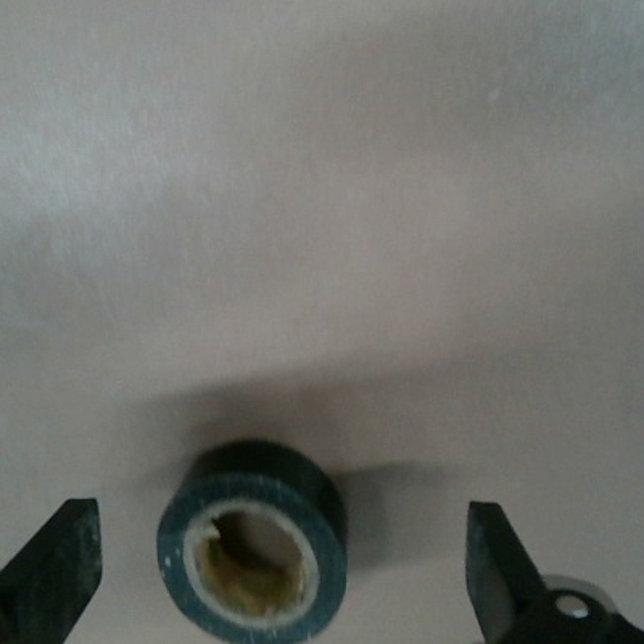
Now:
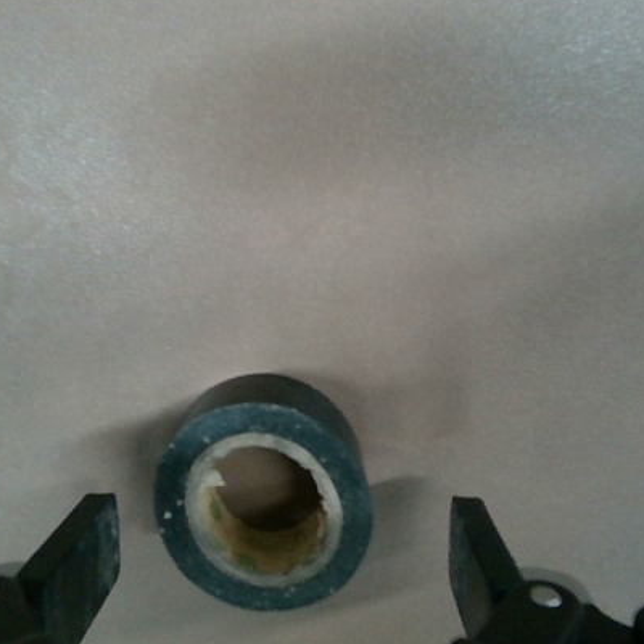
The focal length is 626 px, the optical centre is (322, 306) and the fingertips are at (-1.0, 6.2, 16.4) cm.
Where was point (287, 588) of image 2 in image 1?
[270, 631]
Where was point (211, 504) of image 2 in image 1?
[208, 552]
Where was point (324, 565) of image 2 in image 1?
[303, 614]
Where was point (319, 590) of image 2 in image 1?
[298, 634]
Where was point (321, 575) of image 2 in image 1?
[300, 622]
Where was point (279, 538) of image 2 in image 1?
[269, 580]
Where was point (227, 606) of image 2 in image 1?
[218, 639]
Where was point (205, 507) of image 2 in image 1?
[201, 555]
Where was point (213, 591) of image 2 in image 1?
[205, 627]
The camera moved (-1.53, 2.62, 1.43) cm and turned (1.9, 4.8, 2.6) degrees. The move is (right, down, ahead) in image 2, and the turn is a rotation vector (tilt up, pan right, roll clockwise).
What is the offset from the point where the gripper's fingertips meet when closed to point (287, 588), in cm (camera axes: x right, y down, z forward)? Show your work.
Match in image 1: (270, 631)
Lens distortion: small
Without the rotation = (270, 631) rotated by (-1.9, -4.8, -2.6) degrees = (231, 664)
Parallax in y = 664 − 588 = 76 px
Pixels from centre = 664 − 306 = 358 px
Depth = (focal length × move down − pixels from centre × move ahead) / parallax = (626 × 2.62 − 358 × 1.43) / 76 = (1640.12 − 511.94) / 76 = 1128.18 / 76 = 14.8 cm
Right of the camera = (x − centre x) × depth / focal length = (287 − 322) × 14.8 / 626 = -0.8 cm
Down from the camera = (y − centre y) × depth / focal length = (588 − 306) × 14.8 / 626 = 6.7 cm
Offset = (right, down, depth) − fingertips = (-0.8, 6.7, 14.8) − (-1.0, 6.2, 16.4) = (0.2, 0.5, -1.6) cm
Between the fingers? yes
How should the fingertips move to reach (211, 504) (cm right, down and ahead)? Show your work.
Match in image 1: (208, 552)
Lens distortion: small
Without the rotation = (208, 552) rotated by (-1.9, -4.8, -2.6) degrees = (163, 587)
Parallax in y = 587 − 504 = 83 px
Pixels from centre = 587 − 306 = 281 px
Depth = (focal length × move down − pixels from centre × move ahead) / parallax = (626 × 2.62 − 281 × 1.43) / 83 = (1640.12 − 401.83) / 83 = 1238.29 / 83 = 14.9 cm
Right of the camera = (x − centre x) × depth / focal length = (211 − 322) × 14.9 / 626 = -2.6 cm
Down from the camera = (y − centre y) × depth / focal length = (504 − 306) × 14.9 / 626 = 4.7 cm
Offset = (right, down, depth) − fingertips = (-2.6, 4.7, 14.9) − (-1.0, 6.2, 16.4) = (-1.6, -1.5, -1.5) cm
Between the fingers? maybe
